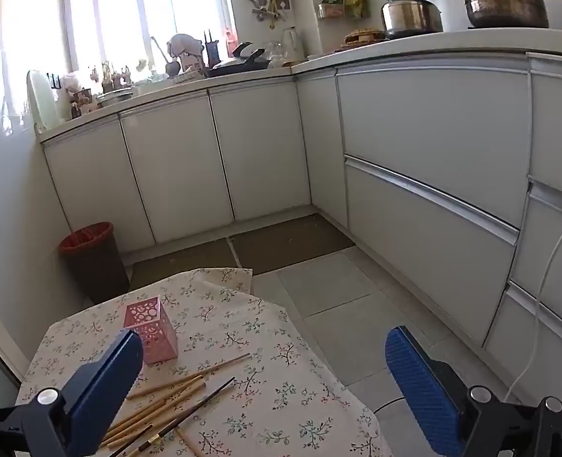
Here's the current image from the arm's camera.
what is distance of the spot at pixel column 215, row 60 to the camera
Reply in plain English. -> Relative to the camera, the spot at pixel column 215, row 60 sits at a depth of 63.7 inches.
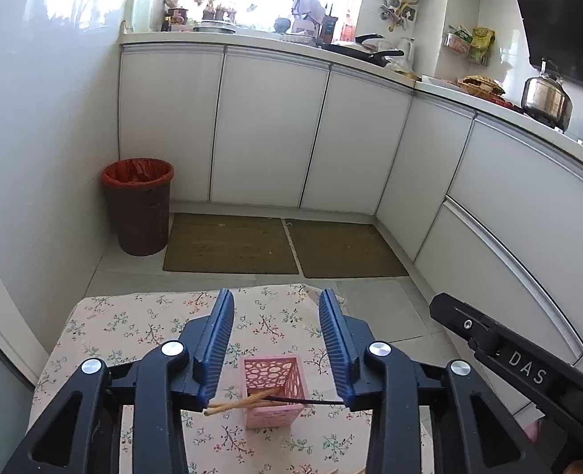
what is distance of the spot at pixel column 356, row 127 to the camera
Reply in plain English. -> Relative to the camera, the spot at pixel column 356, row 127 sits at a depth of 42.6 inches.
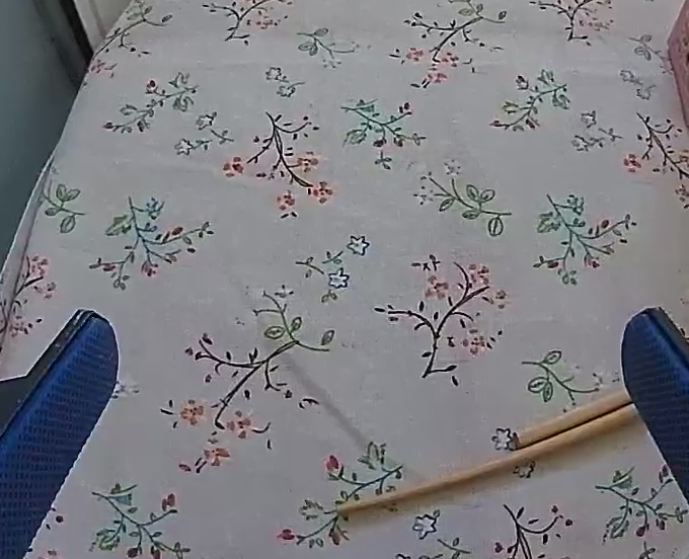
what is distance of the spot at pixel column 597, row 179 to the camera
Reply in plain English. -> Relative to the camera, the spot at pixel column 597, row 179 sits at a depth of 11.7 inches.
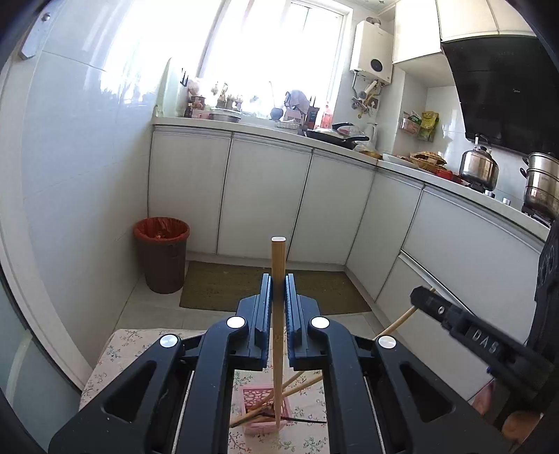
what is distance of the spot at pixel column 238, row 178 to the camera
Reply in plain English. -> Relative to the camera, the spot at pixel column 238, row 178 sits at a depth of 40.2 inches.
